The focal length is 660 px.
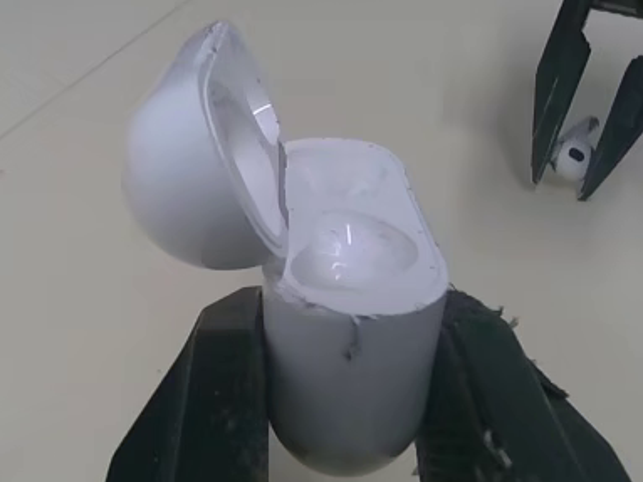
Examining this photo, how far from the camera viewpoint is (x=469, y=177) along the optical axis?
0.263m

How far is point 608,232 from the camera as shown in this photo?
0.763 feet

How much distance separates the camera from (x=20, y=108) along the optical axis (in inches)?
13.56

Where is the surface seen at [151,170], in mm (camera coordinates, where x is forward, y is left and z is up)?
(71, 18, 8)

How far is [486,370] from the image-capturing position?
70 millimetres

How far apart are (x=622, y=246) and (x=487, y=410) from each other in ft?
0.600

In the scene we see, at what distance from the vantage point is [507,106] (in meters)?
0.308

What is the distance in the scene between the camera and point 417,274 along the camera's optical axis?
73 mm

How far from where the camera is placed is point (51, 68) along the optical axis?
1.275 ft

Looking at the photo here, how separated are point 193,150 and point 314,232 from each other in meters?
0.016

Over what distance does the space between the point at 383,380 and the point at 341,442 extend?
10 mm

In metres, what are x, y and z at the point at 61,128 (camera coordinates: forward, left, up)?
(0.323, 0.130, 0.056)

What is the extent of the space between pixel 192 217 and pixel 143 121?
12mm

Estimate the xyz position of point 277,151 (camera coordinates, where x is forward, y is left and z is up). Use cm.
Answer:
(8.7, 0.6, 1.2)

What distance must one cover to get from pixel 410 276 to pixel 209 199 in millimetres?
23

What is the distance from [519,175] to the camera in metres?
0.262

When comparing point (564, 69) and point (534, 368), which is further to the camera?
point (564, 69)

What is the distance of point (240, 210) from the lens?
71 mm
